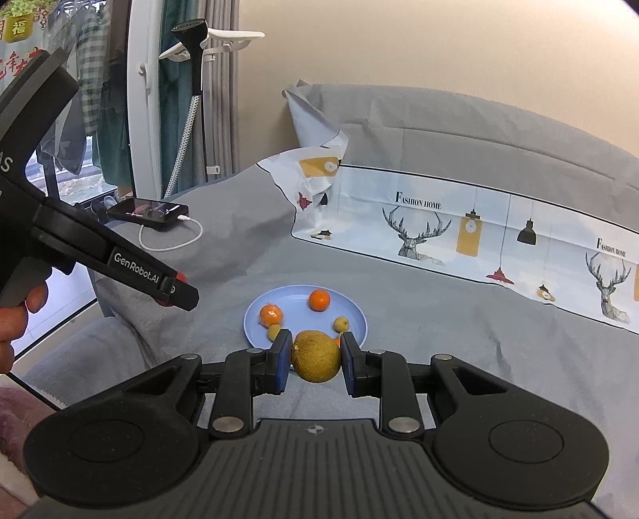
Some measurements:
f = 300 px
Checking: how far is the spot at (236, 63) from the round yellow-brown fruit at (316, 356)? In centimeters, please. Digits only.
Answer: 127
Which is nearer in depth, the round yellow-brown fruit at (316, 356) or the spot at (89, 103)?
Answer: round yellow-brown fruit at (316, 356)
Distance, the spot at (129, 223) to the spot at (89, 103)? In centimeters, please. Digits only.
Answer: 121
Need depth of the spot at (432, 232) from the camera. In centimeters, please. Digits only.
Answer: 77
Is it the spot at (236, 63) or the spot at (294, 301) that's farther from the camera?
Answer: spot at (236, 63)
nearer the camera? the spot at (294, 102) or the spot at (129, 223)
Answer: spot at (129, 223)
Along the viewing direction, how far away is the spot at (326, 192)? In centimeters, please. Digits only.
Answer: 85
